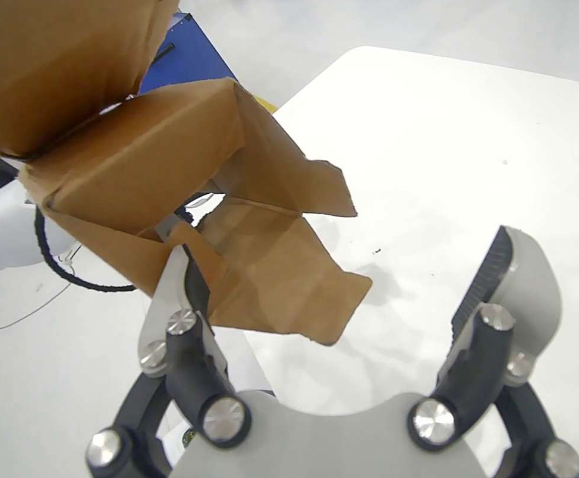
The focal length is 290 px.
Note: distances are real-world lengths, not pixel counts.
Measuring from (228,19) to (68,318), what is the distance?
4835 mm

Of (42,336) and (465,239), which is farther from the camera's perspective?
(42,336)

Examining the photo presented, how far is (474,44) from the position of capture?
4.807ft

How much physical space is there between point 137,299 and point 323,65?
2.136 meters

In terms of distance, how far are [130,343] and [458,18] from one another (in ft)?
9.215

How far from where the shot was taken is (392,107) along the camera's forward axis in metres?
0.501

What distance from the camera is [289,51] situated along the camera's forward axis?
263.2 centimetres

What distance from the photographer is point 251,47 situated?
3177 mm

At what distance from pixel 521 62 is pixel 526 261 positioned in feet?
6.065

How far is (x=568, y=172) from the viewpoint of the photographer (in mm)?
294

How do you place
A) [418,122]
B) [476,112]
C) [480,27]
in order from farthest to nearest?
[480,27] > [418,122] > [476,112]

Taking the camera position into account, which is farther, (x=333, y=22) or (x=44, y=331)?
(x=333, y=22)

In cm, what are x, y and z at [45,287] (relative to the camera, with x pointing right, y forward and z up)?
(-195.1, 238.8, -38.5)

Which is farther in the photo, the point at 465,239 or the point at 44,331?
the point at 44,331

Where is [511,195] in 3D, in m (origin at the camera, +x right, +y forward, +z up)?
(0.275, 0.317, 0.054)

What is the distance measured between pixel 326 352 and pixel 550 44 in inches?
75.35

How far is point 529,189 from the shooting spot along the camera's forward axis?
0.309m

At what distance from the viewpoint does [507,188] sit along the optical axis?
32.3 cm

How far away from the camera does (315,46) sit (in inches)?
95.55

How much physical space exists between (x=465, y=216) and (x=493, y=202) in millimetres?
39

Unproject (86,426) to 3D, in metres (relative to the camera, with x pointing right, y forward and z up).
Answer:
(-0.981, 1.427, -0.905)

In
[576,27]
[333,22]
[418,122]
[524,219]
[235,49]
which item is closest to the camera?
[524,219]

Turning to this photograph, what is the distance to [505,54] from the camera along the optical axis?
1.315 m
